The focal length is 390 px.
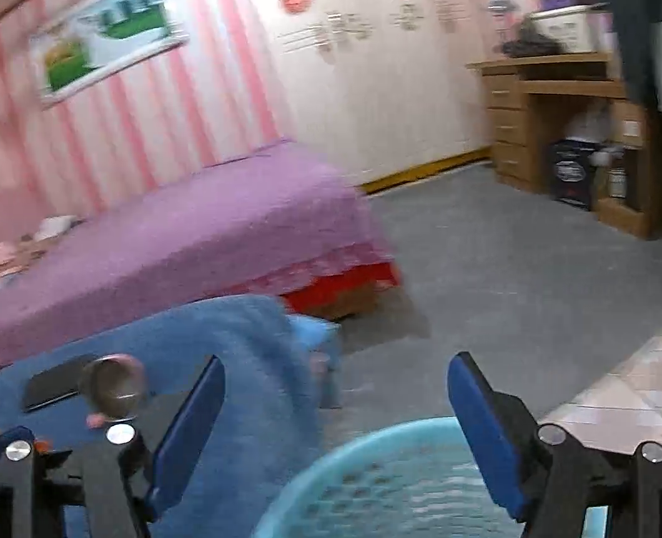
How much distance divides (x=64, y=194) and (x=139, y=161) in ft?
2.543

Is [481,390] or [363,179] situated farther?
[363,179]

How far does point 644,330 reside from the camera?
2.692 ft

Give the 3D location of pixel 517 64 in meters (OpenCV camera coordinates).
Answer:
(0.902, -0.978, 1.513)

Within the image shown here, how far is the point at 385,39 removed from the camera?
2186 millimetres

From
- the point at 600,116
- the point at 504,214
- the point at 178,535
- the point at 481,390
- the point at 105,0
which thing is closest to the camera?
the point at 481,390

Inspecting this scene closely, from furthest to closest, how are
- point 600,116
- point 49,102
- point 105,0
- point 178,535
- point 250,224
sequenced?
point 49,102, point 105,0, point 600,116, point 250,224, point 178,535

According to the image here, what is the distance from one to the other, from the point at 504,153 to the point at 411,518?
2095 millimetres

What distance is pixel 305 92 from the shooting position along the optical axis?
88.05 inches

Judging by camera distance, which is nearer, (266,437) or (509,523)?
(509,523)

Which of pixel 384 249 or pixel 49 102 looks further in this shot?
pixel 49 102

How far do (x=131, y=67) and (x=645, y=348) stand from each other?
3418 mm

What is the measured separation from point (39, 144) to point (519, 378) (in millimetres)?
3576

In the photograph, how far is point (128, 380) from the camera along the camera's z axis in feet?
1.305

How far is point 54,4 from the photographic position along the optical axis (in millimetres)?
1983

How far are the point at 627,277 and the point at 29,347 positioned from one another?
2.120m

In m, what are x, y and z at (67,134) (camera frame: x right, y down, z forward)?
(-2.169, -1.076, 2.475)

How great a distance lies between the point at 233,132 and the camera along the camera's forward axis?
2802 mm

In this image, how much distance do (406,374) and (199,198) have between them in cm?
113.9

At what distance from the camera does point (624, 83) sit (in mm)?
875

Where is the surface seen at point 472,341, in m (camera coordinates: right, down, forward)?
(0.416, 0.216, 1.072)

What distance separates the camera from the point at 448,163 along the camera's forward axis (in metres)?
2.588

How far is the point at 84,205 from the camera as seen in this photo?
2.735 m
